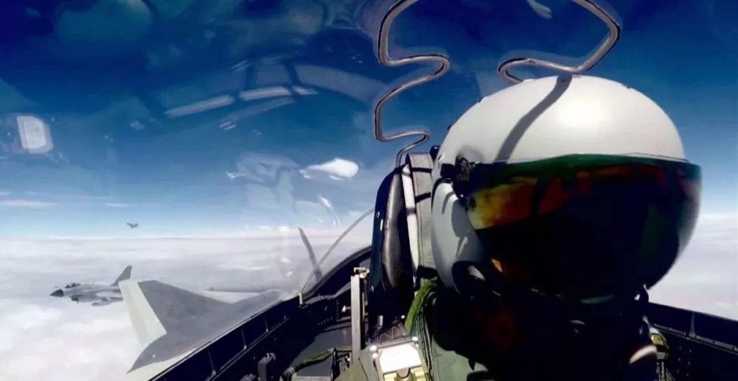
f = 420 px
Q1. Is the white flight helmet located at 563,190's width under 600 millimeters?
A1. yes

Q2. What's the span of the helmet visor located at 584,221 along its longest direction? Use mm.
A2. 231 millimeters

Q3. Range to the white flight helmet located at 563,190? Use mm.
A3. 427 millimeters

